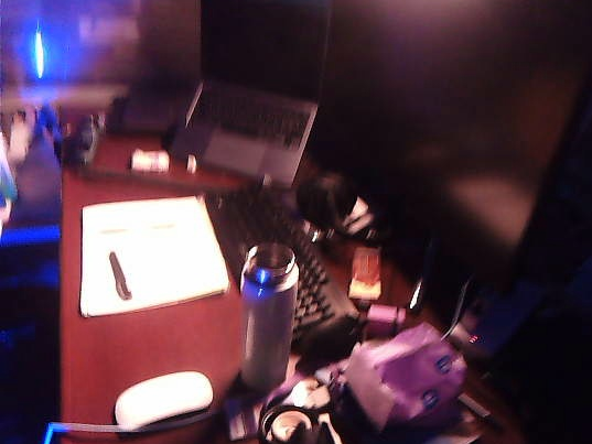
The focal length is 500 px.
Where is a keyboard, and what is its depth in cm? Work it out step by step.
Pixel: (234, 110)
Opposite edges: (199, 99), (303, 132)
Apparent span = √((303 − 199)² + (132 − 99)²) = 109 px
Real span ≈ 27.3 cm
Distance from the camera = focal length × real span / apparent span = 500 × 27.3 / 109 = 125.2 cm
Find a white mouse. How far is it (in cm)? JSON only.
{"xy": [158, 398], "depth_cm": 63.5}
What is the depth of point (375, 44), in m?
0.904
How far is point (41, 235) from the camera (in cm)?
108.1
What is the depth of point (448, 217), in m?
0.803
